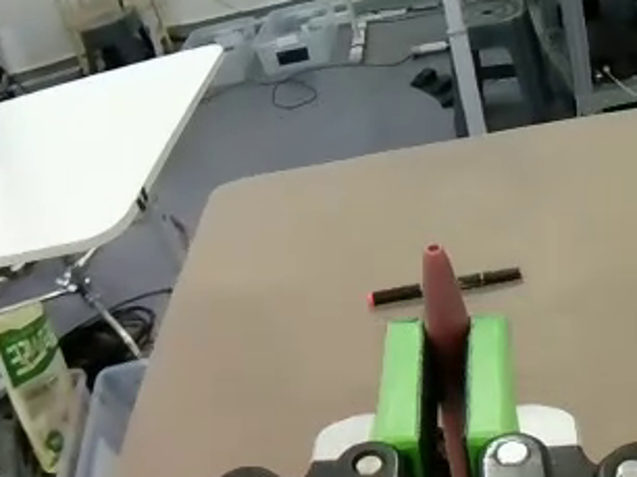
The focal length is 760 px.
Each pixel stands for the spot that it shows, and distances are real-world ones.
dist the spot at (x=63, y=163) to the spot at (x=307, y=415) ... 69 centimeters
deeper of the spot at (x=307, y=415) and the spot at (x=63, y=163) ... The spot at (x=63, y=163)
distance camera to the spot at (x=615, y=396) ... 49 centimeters
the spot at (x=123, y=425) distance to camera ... 190 centimeters
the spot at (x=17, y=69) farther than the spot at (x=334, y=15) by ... 89 centimeters
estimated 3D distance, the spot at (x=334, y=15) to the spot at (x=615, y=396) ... 342 centimeters
